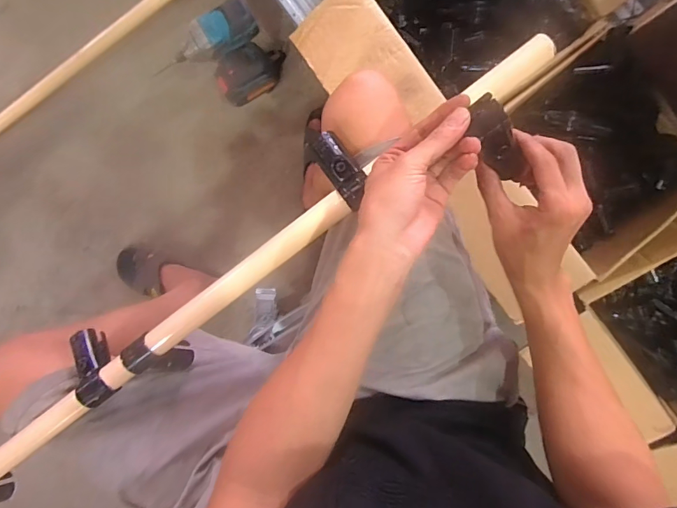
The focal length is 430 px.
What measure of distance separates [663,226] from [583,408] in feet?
1.526

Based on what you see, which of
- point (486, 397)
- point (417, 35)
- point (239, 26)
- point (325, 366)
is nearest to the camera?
point (325, 366)

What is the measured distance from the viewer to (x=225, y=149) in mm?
941

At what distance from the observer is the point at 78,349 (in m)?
0.457

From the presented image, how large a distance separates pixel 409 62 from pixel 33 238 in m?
0.894

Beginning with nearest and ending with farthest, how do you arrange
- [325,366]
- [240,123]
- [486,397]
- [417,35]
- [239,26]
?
[325,366]
[486,397]
[239,26]
[417,35]
[240,123]

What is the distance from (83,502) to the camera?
1.135 metres

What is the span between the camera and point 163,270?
0.896 metres

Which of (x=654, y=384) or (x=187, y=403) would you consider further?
(x=654, y=384)

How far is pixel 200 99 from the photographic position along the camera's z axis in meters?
0.924

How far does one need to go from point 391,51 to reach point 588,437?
1.764 ft

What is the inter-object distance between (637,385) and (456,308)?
507 millimetres

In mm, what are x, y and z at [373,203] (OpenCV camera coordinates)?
(28, -40, 339)

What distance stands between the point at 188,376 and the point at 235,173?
1.780ft

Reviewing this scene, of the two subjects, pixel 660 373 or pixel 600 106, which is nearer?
pixel 600 106

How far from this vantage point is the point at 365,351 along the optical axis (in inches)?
14.05

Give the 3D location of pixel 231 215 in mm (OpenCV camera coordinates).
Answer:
(-237, -85, 950)

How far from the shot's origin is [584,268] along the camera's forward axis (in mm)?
621

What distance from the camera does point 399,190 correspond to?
1.096ft

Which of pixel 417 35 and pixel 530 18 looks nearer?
pixel 530 18

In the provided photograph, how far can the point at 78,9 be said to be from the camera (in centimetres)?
98.8

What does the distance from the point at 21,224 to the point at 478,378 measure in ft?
3.420

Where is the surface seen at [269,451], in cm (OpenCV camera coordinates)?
(-5.4, 15.4, 33.5)
